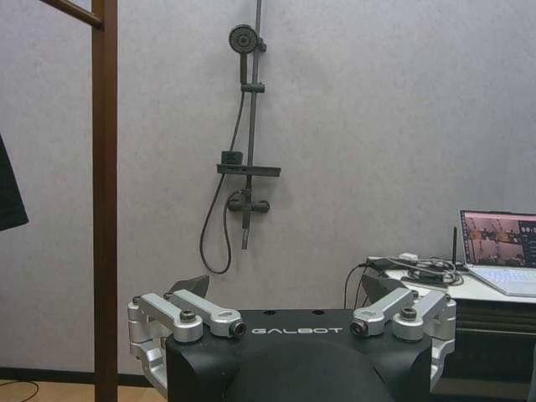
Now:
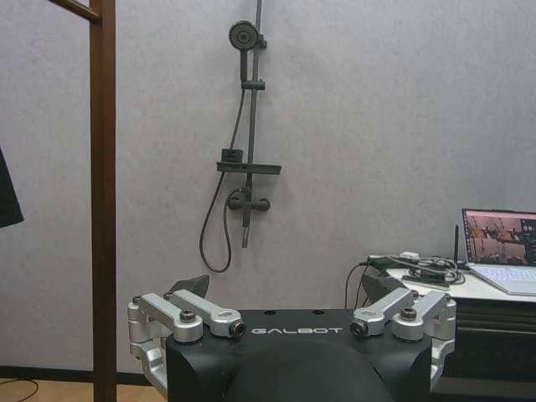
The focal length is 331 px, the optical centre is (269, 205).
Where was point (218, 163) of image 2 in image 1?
[218, 165]
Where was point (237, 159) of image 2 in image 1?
[237, 161]
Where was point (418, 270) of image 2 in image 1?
[416, 271]
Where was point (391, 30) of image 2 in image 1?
[390, 33]
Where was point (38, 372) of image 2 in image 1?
[39, 373]
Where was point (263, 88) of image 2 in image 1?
[263, 91]
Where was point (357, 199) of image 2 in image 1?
[356, 201]
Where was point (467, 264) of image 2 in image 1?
[466, 265]
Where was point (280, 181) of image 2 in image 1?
[280, 183]
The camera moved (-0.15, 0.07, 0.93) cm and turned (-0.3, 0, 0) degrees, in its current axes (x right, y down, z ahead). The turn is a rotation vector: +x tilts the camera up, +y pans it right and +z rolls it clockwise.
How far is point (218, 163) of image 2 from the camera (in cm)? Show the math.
Same point in image 1: (218, 165)
Lens distortion: small
With the camera's turn undone = (218, 165) rotated by (0.3, 0, 0) degrees = (218, 163)
Disparity in x = 218 - 218 = 0 px, too small to triangulate
Depth by eye ~ 139.9 cm
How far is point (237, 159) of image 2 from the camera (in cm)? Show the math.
Same point in image 1: (237, 161)
Lens distortion: small
With the camera's turn undone = (237, 161) rotated by (0.3, 0, 0) degrees = (237, 159)
Disparity in x = 237 - 237 = 0 px, too small to triangulate
Depth by eye ~ 142.5 cm
